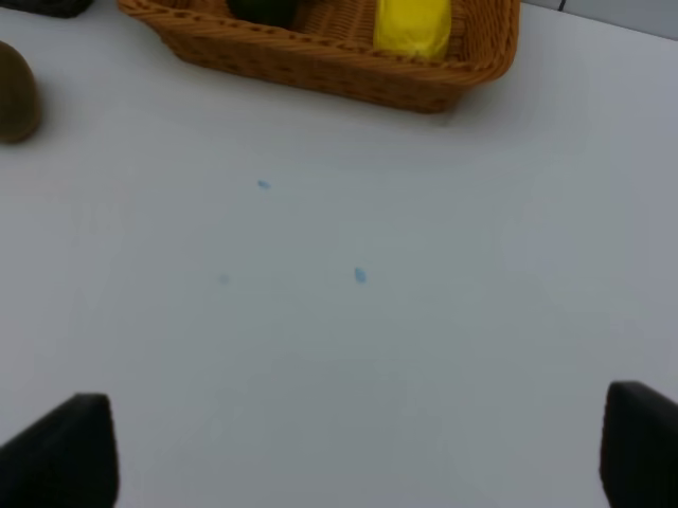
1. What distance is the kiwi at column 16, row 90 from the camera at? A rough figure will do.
45 cm
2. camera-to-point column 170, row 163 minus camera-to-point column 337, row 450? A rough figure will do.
11 cm
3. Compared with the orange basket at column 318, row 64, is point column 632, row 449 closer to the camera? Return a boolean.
True
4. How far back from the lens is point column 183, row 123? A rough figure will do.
49 cm
